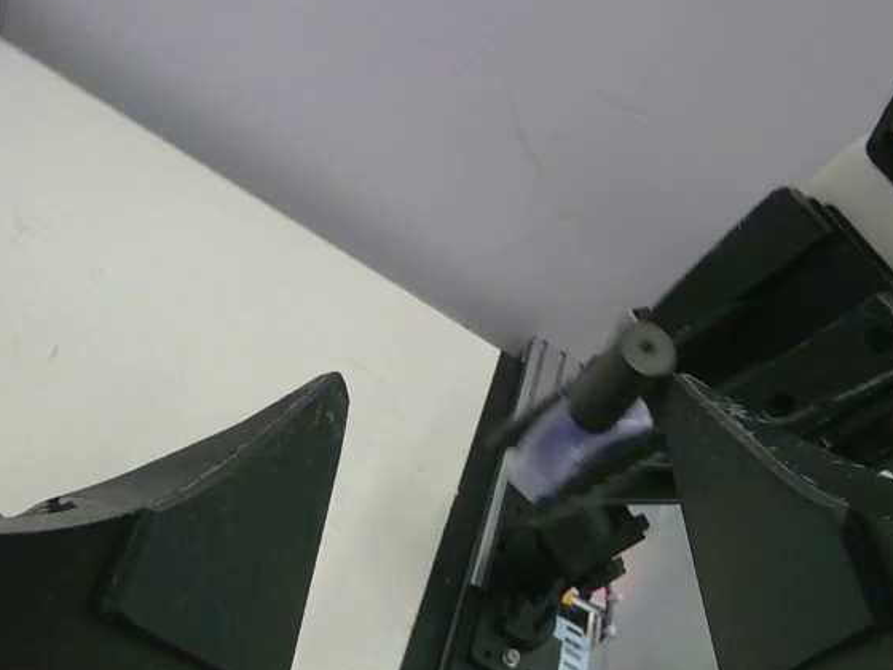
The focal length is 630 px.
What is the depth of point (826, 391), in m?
0.185
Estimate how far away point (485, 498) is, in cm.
61.2
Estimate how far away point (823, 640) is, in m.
0.074
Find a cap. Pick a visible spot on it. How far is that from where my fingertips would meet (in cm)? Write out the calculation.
Where the fingertips would meet: pixel (503, 388), depth: about 14.9 cm
Cap: pixel (622, 370), depth: about 14.6 cm
Forward = object depth - fingertip depth = 14.6 - 14.9 = -0.3 cm
Right of the fingertips: about 2.8 cm
Down from the fingertips: about -0.4 cm
Total distance = sqrt(forward^2 + right^2 + down^2) = sqrt((-0.3)^2 + 2.8^2 + (-0.4)^2) = 2.8 cm
